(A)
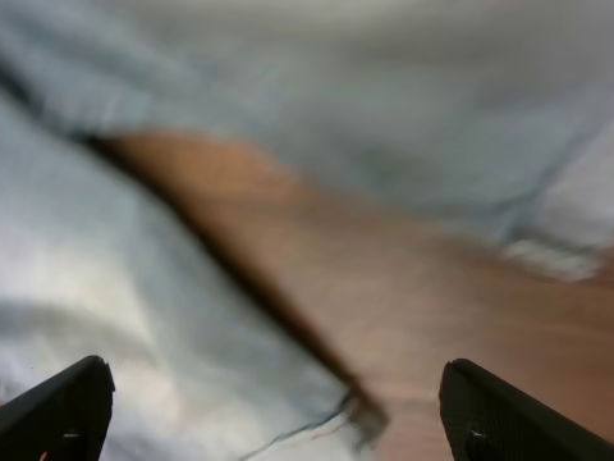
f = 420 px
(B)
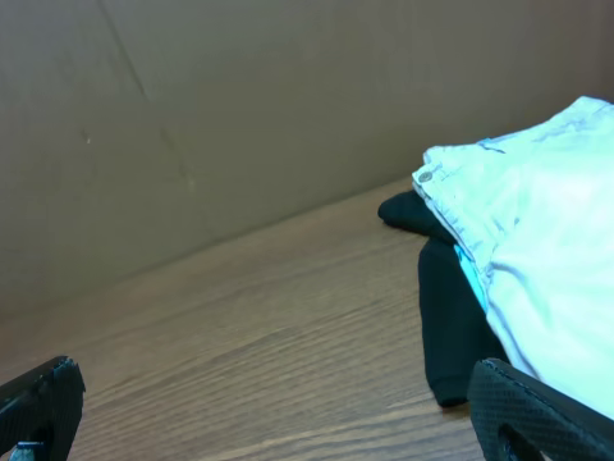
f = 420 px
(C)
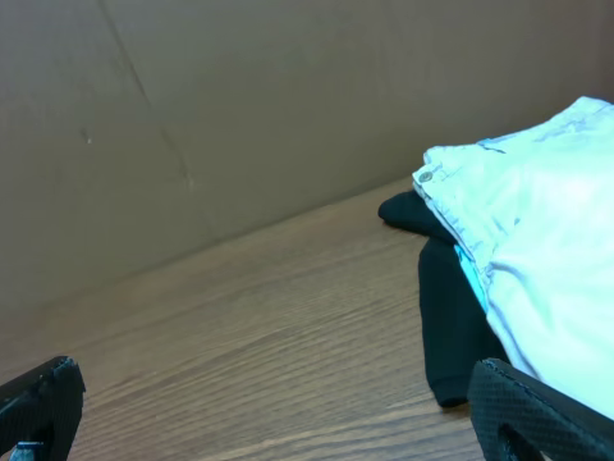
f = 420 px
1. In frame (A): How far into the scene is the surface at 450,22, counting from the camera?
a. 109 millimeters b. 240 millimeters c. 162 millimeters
c.
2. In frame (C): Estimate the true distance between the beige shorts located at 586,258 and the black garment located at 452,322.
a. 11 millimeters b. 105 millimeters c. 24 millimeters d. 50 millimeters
b.
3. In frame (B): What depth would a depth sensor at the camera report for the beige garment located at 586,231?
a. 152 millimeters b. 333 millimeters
b.
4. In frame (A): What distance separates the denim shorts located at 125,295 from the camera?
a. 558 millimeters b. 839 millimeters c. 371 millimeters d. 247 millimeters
d.
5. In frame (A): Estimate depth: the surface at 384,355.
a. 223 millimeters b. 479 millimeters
a.
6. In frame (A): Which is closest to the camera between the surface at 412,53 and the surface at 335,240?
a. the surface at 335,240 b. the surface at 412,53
b.
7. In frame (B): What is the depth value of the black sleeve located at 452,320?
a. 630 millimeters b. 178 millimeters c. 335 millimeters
c.
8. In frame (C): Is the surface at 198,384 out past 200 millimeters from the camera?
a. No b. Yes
b.
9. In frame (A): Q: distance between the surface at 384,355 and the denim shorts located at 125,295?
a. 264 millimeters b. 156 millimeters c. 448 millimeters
b.
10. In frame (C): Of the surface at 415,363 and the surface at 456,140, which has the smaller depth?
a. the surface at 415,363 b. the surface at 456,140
a.
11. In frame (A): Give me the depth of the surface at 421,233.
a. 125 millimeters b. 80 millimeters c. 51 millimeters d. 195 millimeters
d.
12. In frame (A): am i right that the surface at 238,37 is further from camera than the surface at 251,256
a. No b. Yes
a.
